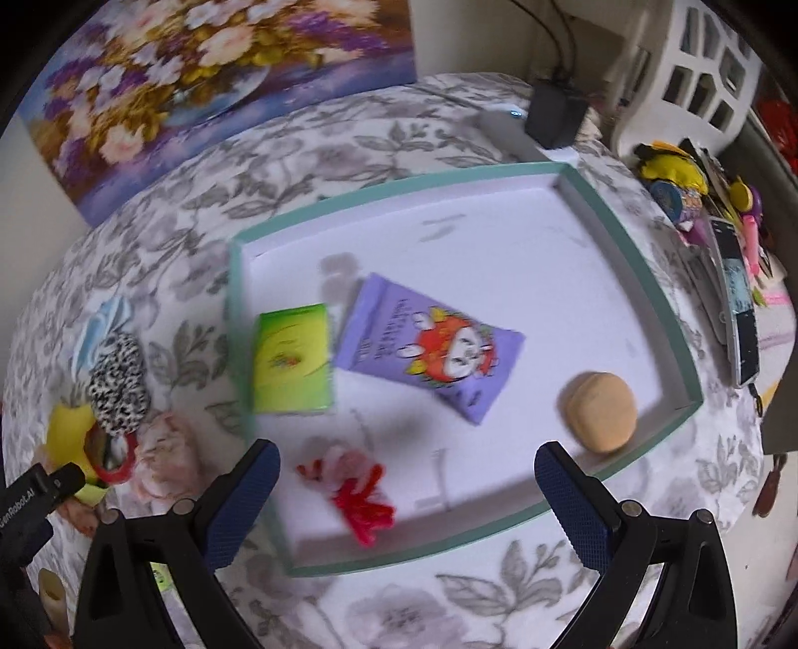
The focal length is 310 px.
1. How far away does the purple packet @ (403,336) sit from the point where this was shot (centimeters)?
about 17 cm
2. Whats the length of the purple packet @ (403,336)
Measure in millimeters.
about 101 mm
